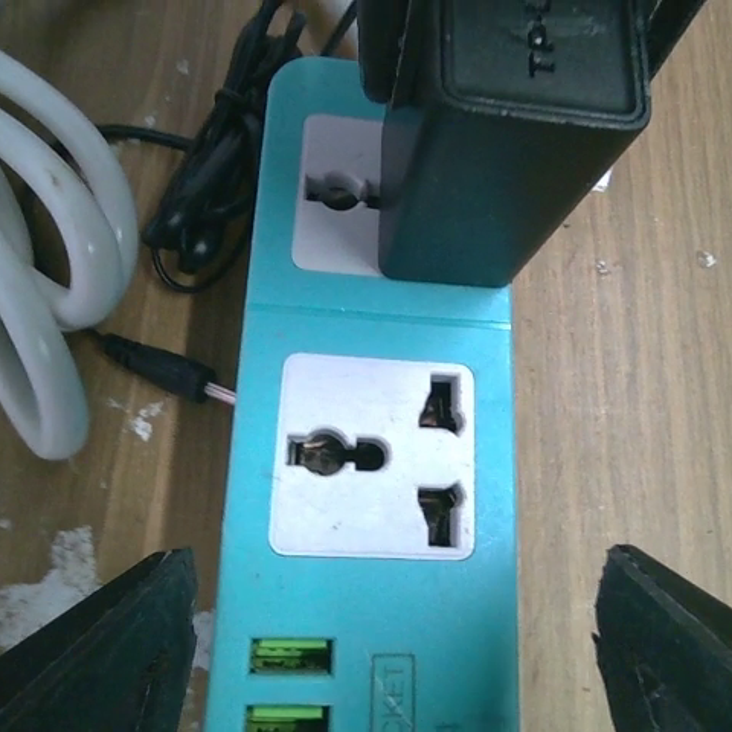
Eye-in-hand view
Imagine showing someone this image flipped left-to-right; which object would they see farther left, the teal power strip or the black adapter? -> the black adapter
If the black adapter is going to bump into the teal power strip by moving sideways, it has to move which way in the picture, left or right? -> left
Suppose the image is mirrored top-to-bottom; is the black adapter then positioned lower in it than the teal power strip? -> yes
